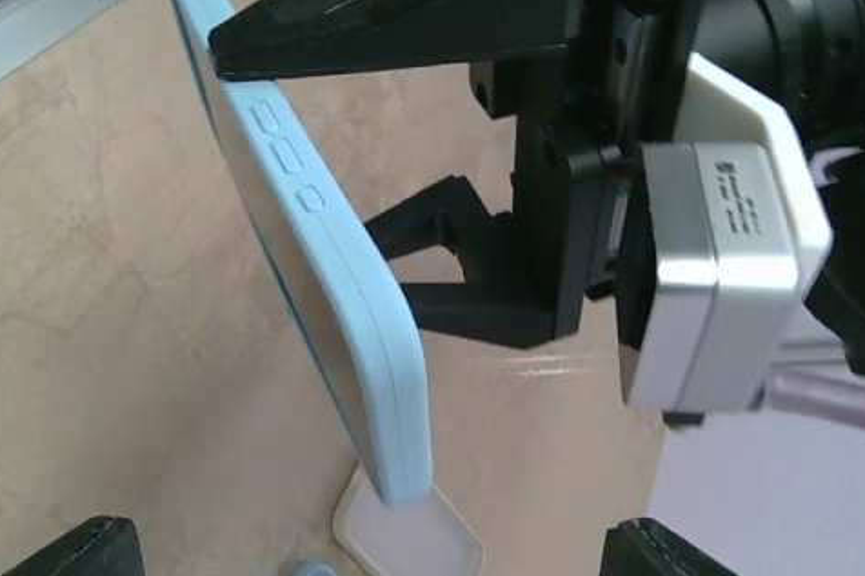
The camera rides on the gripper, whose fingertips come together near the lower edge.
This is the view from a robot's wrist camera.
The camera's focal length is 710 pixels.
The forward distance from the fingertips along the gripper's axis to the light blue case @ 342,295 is 0.04 metres.
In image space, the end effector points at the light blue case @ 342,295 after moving up.
